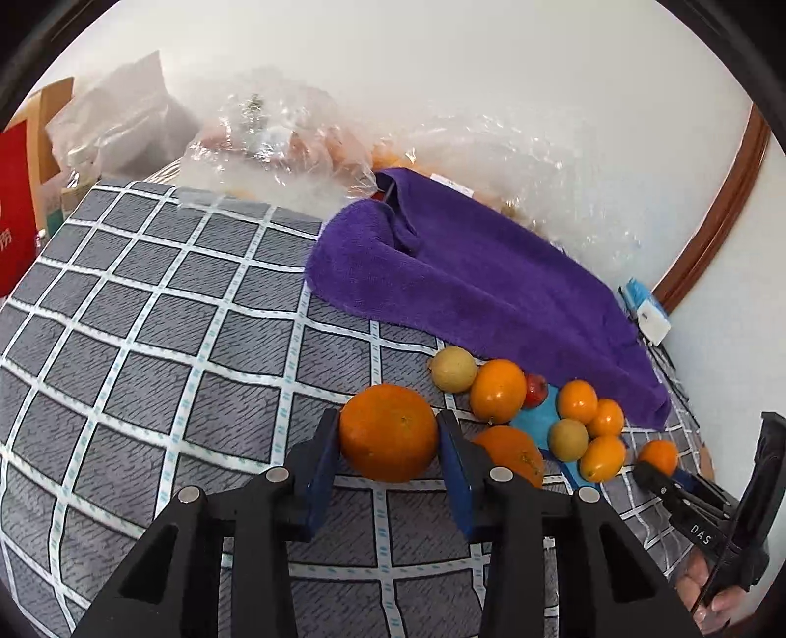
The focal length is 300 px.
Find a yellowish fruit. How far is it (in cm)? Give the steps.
Pixel: (454, 371)
Endpoints: (437, 353), (470, 387)
Size in pixels = √((470 − 437)² + (387 − 353)²) = 47 px
Actual size ≈ 2.5 cm
Depth = focal length × actual size ÷ size in pixels = 300 × 2.5 ÷ 47 = 16.0 cm
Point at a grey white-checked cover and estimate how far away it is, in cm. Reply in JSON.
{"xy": [170, 353], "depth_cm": 11.2}
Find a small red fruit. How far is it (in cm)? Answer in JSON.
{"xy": [536, 384], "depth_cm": 16.5}
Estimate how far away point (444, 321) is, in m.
0.174
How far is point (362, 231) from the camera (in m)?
0.156
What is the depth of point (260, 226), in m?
0.184
